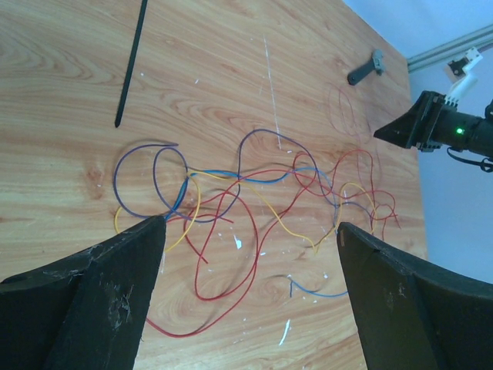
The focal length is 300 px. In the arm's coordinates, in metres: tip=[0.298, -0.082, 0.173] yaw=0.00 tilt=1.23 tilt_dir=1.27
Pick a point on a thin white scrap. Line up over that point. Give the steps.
Thin white scrap: at (288, 321)
Where the gripper would land: (134, 239)
Gap right in the picture ≈ 0.214 m
Gap up in the picture ≈ -0.092 m
Picture right, in the arm's axes = (cos(yaw), sin(yaw)) = (cos(0.00), sin(0.00)) = (1.000, 0.000)
Picture up, in the arm's axes = (-sin(yaw), cos(yaw)) = (0.000, 1.000)
Move = gap right × picture right + gap up × picture up = 0.214 × (1.000, 0.000) + (-0.092) × (0.000, 1.000) = (0.214, -0.092) m
Goal = tip + move = (0.298, -0.082) + (0.214, -0.092) = (0.512, -0.174) m
Length of the move = √(0.214² + (-0.092)²) = 0.233 m
Lined up already (within 0.02 m)? 0.233 ≥ 0.02, so no
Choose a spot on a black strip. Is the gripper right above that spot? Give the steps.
Black strip: at (120, 108)
Where the gripper would land: (134, 239)
Gap right in the picture ≈ -0.030 m
Gap up in the picture ≈ 0.118 m
Picture right, in the arm's axes = (cos(yaw), sin(yaw)) = (cos(0.00), sin(0.00)) = (1.000, 0.000)
Picture up, in the arm's axes = (-sin(yaw), cos(yaw)) = (0.000, 1.000)
Move = gap right × picture right + gap up × picture up = -0.030 × (1.000, 0.000) + 0.118 × (0.000, 1.000) = (-0.030, 0.118) m
Goal = tip + move = (0.298, -0.082) + (-0.030, 0.118) = (0.268, 0.036) m
Length of the move = √((-0.030)² + 0.118²) = 0.122 m
Lined up (within 0.02 m)? 0.122 ≥ 0.02, so no
